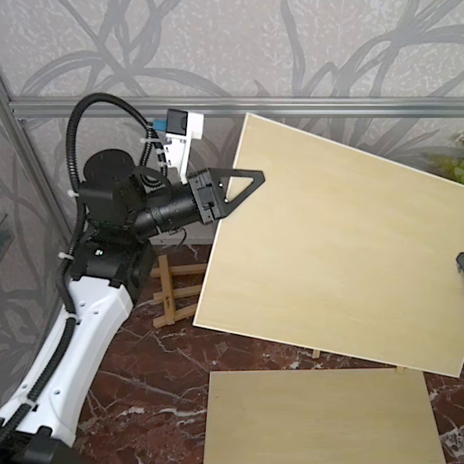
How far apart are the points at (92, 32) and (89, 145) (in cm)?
25.3
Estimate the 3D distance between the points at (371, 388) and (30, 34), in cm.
95.2
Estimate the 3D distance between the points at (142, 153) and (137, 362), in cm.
54.6
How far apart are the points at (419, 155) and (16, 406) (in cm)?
95.5
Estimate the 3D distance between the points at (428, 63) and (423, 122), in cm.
12.8
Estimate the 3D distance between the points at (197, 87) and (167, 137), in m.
0.42
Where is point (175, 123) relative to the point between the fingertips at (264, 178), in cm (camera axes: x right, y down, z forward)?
-11.0, -5.8, -5.0
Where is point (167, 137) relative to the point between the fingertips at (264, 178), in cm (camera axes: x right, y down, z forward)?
-12.0, -4.1, -4.8
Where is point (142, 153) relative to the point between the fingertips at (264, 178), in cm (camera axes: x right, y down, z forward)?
-15.4, -2.3, -4.0
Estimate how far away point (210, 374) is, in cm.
98.2
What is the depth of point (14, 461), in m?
0.48
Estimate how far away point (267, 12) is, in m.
0.84
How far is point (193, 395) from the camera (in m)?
0.95
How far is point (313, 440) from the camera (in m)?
0.91
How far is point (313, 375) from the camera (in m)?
0.99
